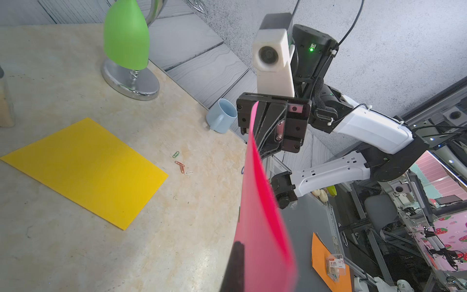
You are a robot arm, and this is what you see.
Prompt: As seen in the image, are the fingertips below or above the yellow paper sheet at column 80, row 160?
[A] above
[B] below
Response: B

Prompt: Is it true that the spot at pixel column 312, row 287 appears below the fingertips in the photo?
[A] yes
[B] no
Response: A

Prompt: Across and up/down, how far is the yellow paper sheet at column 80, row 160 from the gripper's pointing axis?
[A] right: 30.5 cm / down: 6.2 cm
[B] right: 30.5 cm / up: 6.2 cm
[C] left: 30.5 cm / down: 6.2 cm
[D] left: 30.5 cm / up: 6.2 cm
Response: C

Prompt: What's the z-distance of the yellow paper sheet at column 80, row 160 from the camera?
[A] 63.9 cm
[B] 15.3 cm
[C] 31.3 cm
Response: C

